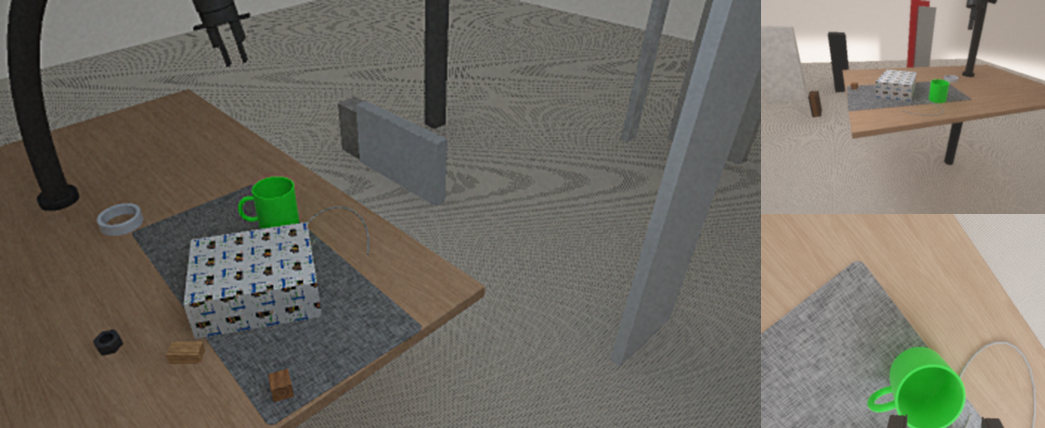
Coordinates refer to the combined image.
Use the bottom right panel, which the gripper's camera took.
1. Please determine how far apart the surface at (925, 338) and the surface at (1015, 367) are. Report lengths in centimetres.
15.8 centimetres
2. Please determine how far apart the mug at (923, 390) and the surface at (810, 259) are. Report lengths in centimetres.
24.8 centimetres
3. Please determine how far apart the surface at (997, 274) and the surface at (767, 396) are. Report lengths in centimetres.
115.0 centimetres
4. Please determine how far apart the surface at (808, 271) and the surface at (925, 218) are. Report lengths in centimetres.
17.7 centimetres
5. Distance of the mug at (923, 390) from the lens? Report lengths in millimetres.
465 millimetres
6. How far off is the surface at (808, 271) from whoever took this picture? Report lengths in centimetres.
42.7 centimetres
